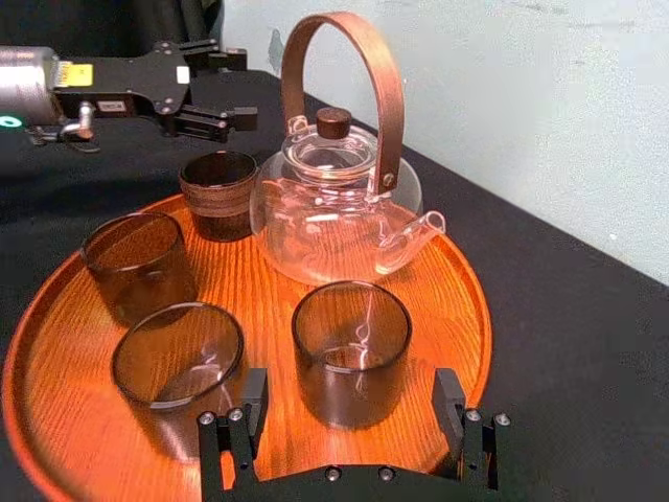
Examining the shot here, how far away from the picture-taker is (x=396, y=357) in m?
0.21

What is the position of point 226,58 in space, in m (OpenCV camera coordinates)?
(-0.100, -0.180, 0.370)

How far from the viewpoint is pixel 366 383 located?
0.21 m

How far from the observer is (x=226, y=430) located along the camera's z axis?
0.489 feet

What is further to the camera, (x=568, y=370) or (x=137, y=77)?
(x=137, y=77)

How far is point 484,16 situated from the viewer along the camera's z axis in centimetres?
39.0

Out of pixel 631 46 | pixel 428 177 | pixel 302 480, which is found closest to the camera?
pixel 302 480

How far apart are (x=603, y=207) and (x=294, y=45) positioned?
297mm

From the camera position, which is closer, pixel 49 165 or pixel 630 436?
pixel 630 436

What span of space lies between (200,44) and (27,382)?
304 mm

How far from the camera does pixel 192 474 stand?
22.0cm

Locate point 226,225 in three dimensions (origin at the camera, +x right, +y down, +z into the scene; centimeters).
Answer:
(-9.8, -2.8, 36.3)

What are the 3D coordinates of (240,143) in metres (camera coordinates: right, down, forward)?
(-0.129, -0.153, 0.554)

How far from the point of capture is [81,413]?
246 mm

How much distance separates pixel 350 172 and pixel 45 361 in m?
0.24

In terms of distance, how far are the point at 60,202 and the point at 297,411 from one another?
1.202 ft

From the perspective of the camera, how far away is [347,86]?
0.62 metres

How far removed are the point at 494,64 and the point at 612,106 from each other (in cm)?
12.0

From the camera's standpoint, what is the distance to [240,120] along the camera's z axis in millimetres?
334

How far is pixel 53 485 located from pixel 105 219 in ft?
0.91

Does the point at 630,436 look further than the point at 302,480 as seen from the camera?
Yes

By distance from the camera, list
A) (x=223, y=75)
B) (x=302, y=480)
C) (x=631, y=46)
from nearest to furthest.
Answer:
(x=302, y=480)
(x=631, y=46)
(x=223, y=75)

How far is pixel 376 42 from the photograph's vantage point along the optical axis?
0.24 meters
